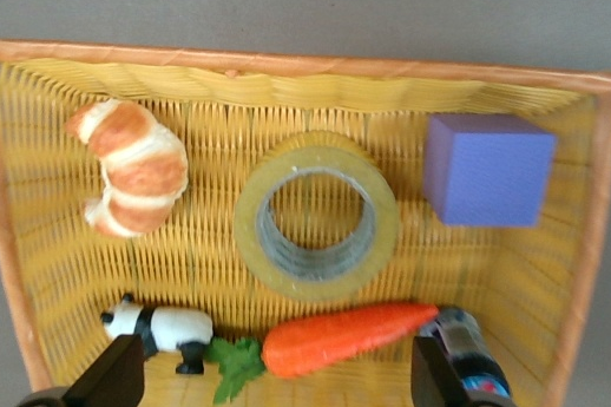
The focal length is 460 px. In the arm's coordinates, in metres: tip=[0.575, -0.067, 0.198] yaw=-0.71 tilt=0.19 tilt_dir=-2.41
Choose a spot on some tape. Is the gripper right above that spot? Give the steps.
Tape: at (317, 215)
Going straight down, the gripper lands at: (298, 199)
Gap right in the image: about 0.014 m
Gap up in the image: about -0.013 m
Image right, in the arm's axes = (cos(yaw), sin(yaw)) = (cos(-0.71), sin(-0.71)) = (0.758, -0.652)
Image up, in the arm's axes = (-sin(yaw), cos(yaw)) = (0.652, 0.758)
Move = gap right * image right + gap up * image up = 0.014 * (0.758, -0.652) + (-0.013) * (0.652, 0.758) = (0.002, -0.019) m
Goal = tip + move = (0.575, -0.067) + (0.002, -0.019) = (0.577, -0.086) m
Length of the move = sqrt(0.002^2 + (-0.019)^2) = 0.019 m
Lined up (within 0.02 m)? 0.019 < 0.02, so yes
